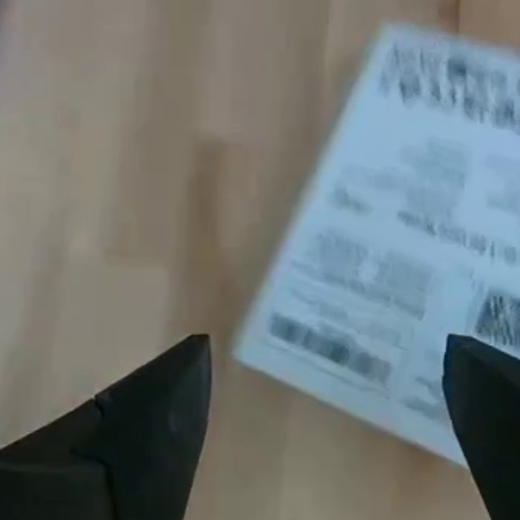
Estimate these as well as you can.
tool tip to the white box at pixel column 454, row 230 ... 2 inches
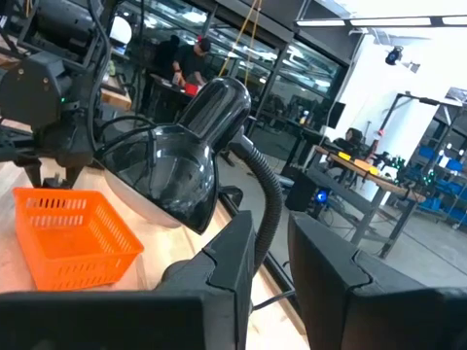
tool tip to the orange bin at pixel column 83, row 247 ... 15 inches
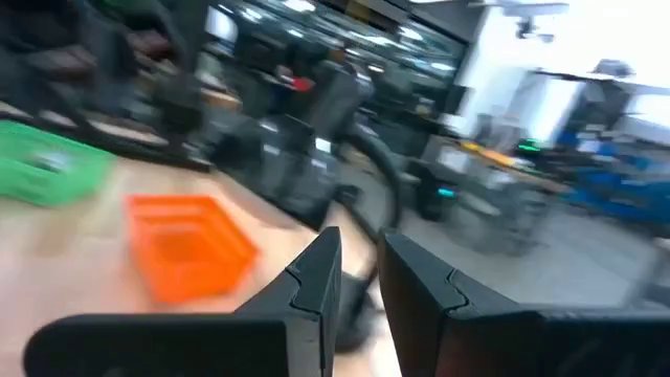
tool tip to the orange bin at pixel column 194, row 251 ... 15 inches
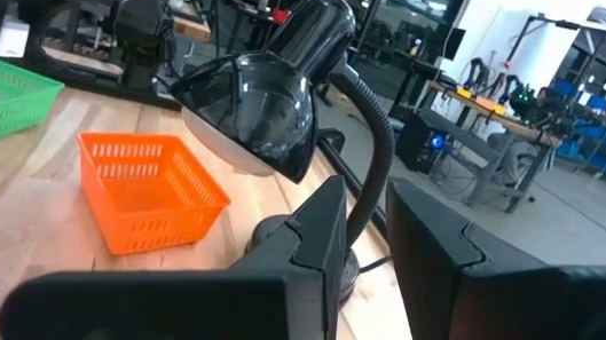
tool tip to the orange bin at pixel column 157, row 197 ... 15 inches
